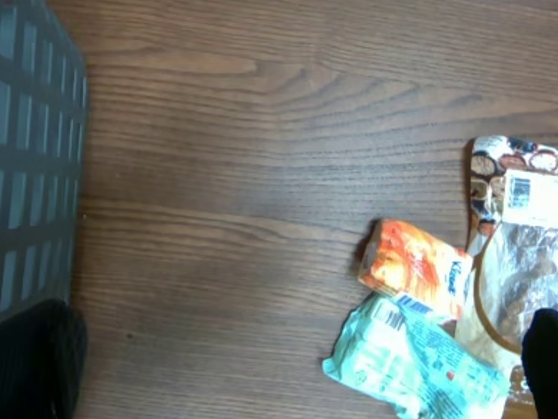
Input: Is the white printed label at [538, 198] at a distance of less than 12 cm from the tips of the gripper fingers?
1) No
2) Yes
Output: 1)
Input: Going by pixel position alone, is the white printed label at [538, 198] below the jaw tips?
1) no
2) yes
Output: 1)
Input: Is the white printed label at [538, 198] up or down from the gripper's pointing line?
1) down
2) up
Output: 1)
